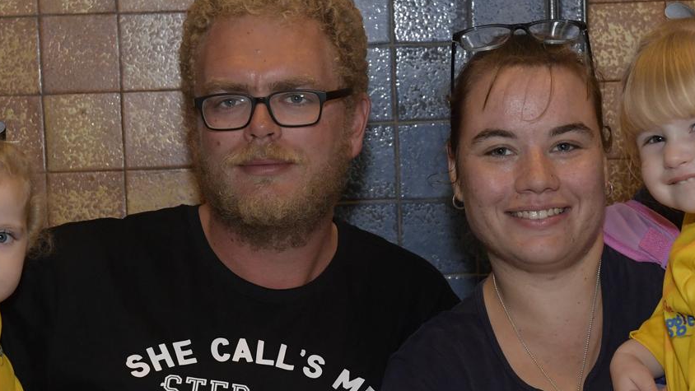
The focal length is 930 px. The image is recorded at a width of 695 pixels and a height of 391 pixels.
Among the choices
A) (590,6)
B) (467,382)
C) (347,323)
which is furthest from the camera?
(590,6)

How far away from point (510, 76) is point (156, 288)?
2.84ft

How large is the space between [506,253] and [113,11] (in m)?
1.50

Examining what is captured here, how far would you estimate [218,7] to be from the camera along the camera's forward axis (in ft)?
6.93

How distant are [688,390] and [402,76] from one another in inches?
56.2

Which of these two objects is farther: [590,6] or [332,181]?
[590,6]

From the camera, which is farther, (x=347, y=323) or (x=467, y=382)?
(x=347, y=323)

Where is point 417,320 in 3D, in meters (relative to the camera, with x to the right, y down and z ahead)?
(0.16, 0.28, 2.09)

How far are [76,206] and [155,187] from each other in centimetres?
24

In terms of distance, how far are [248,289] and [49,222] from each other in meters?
0.97

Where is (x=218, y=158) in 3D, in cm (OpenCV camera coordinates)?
(-28, -8, 202)

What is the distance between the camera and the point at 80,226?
6.89ft

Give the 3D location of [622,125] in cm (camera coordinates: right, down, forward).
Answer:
(49, -12, 166)

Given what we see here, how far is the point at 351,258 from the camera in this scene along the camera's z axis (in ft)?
7.00

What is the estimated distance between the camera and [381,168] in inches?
107

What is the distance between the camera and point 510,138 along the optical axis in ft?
5.66

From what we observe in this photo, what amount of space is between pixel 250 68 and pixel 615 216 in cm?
84

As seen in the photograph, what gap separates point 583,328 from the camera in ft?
5.88

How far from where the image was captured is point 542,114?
172 cm

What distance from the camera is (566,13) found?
2654mm

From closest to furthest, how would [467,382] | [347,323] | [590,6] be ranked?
[467,382] < [347,323] < [590,6]

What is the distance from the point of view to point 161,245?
6.79 feet

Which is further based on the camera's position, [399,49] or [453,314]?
[399,49]
